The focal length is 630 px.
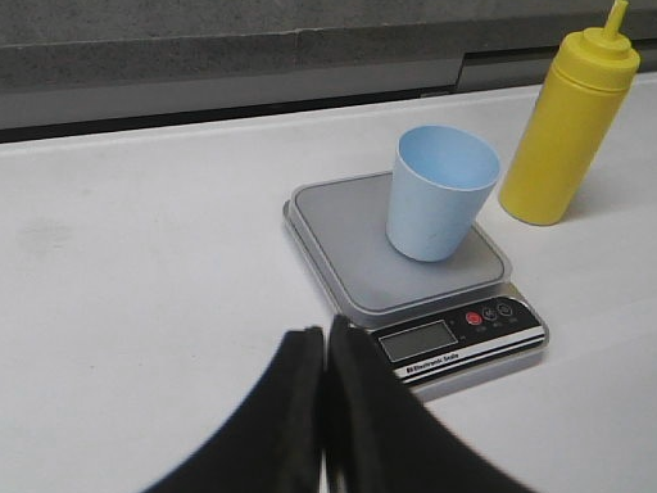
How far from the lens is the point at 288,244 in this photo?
20.82 inches

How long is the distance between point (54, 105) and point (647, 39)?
709 mm

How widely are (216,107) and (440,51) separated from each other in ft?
0.83

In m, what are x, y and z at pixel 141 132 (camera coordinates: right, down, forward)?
(-0.182, -0.111, 0.610)

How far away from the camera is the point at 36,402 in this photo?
397 millimetres

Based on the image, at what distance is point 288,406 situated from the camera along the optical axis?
3.57 inches

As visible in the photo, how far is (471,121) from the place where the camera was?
0.71 metres

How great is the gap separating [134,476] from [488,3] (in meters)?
0.61

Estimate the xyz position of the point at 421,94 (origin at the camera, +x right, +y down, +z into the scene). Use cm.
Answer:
(11.0, -18.0, 74.2)

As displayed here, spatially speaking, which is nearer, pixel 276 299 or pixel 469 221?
pixel 469 221

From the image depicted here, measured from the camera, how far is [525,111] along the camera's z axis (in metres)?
0.74

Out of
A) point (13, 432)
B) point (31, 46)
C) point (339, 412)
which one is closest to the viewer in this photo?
point (339, 412)

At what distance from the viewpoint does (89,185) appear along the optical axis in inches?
21.51

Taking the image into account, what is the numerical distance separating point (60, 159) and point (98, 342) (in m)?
0.21

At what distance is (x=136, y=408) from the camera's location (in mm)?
404

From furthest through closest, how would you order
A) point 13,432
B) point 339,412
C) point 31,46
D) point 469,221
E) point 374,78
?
point 374,78 → point 31,46 → point 469,221 → point 13,432 → point 339,412

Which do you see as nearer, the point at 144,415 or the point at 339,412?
the point at 339,412

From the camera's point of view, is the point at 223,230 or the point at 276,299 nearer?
the point at 276,299

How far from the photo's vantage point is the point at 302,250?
507 millimetres

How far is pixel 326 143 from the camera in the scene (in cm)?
64.0

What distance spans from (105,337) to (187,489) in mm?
398

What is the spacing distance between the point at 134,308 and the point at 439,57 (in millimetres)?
442

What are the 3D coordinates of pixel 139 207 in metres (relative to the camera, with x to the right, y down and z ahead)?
(-0.161, -0.033, 0.536)
